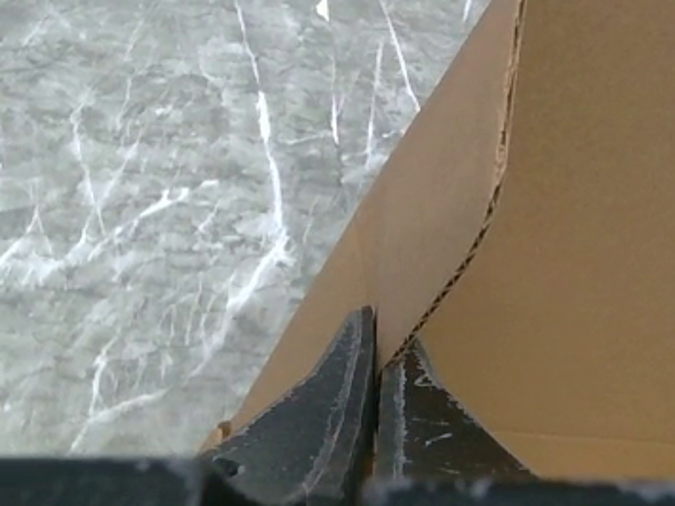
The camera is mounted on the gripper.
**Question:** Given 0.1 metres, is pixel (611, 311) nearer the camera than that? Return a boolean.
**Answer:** False

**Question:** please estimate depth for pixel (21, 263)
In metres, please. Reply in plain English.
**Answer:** I'd say 0.310 metres.

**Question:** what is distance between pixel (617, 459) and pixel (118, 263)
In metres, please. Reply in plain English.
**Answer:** approx 0.224 metres

